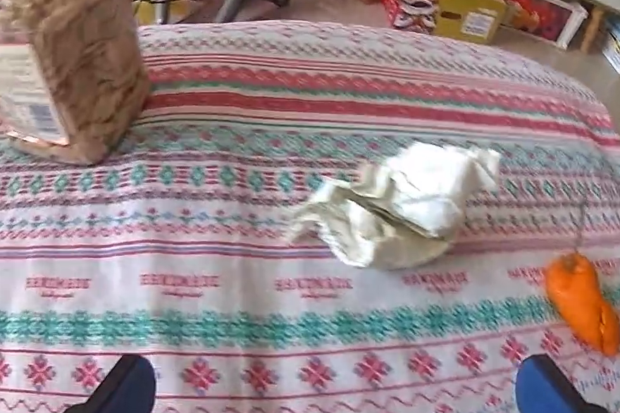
Q: With the camera looking straight north, which compass direction, west or east, leads from the orange crumpled wrapper toward the crumpled whitish paper wad?
A: West.
Q: Does the right half of the photo contain less or more of the orange crumpled wrapper than the left half?
A: More.
